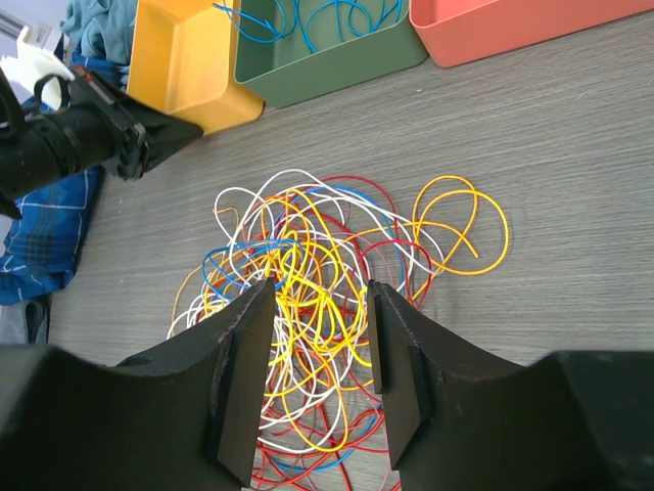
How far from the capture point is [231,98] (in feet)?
1.382

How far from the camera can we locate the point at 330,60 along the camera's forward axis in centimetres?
34.6

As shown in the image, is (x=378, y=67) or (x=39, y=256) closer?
(x=378, y=67)

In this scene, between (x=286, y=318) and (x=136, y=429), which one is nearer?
(x=136, y=429)

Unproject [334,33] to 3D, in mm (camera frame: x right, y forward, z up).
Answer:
(6, 412, 219)

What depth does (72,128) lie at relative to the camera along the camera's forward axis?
0.349m

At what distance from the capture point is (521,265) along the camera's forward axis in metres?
0.284

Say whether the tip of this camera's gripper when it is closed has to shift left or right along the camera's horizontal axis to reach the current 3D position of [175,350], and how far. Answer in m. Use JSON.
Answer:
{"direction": "left", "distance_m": 0.028}

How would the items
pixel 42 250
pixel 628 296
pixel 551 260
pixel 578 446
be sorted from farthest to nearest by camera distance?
pixel 42 250 > pixel 551 260 > pixel 628 296 > pixel 578 446

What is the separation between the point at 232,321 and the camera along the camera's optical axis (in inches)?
3.96

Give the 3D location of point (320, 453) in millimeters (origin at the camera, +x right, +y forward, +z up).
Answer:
(-7, 335, -175)

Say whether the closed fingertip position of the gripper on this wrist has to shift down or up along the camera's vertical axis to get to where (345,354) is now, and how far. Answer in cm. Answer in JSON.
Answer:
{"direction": "down", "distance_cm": 7.3}

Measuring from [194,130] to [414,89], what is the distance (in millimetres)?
246

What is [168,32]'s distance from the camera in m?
0.553

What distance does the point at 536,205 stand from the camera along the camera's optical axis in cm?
28.5

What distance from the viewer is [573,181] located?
10.87 inches

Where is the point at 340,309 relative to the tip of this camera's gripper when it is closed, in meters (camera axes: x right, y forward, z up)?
(0.013, 0.196, -0.037)

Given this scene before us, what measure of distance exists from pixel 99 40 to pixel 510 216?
0.587 meters

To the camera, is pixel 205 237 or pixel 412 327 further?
pixel 205 237

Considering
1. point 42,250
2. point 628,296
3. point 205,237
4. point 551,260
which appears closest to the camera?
point 628,296

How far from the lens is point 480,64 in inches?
12.81

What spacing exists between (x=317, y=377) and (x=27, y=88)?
397mm

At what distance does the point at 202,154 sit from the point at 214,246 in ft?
0.395

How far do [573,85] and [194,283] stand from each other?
40.4 centimetres

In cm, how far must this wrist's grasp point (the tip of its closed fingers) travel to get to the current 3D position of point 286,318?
19.4

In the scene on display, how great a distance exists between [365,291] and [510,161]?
15.0 centimetres

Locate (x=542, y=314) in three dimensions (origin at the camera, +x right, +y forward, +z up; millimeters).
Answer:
(146, 272, -47)
